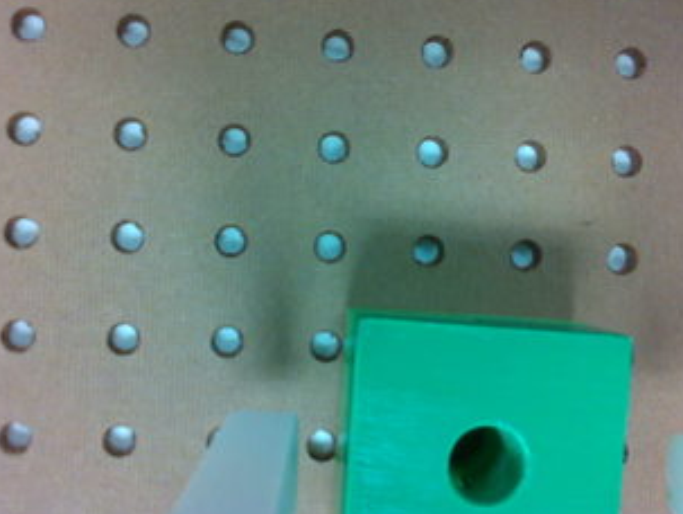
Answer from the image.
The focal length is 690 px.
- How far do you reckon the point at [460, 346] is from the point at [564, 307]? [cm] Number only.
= 4.8
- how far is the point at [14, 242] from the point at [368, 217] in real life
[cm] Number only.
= 8.8
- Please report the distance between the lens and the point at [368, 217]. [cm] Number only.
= 17.7
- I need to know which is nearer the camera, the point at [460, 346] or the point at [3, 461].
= point at [460, 346]
